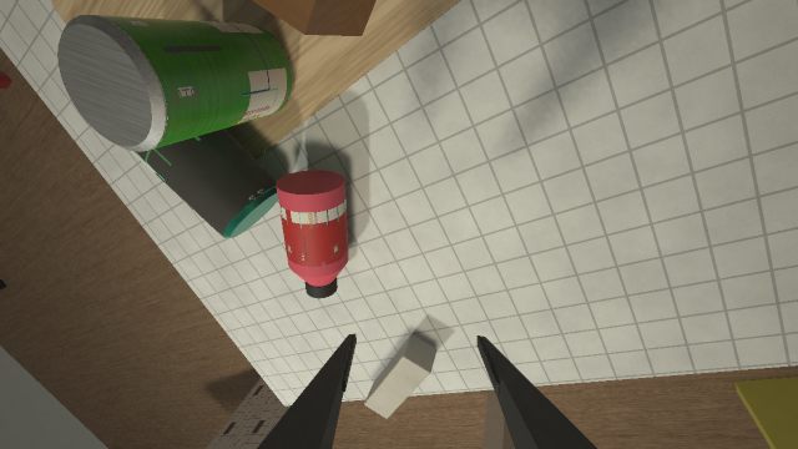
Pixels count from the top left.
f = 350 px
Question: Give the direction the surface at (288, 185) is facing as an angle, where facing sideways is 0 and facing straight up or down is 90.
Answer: 1°.

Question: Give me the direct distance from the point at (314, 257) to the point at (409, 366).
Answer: 14.8 centimetres.

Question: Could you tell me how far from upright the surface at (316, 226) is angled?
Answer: 57°.

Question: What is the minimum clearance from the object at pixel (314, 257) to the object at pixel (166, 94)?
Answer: 4.9 centimetres.

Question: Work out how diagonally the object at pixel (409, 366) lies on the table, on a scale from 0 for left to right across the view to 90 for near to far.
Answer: 64°.

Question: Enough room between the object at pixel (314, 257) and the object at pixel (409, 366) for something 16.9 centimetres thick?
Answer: No.

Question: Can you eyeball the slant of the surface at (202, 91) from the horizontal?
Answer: 90°.

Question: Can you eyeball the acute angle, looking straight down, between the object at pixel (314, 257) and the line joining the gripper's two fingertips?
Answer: 89°.

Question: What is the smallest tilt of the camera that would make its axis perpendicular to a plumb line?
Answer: 57°.

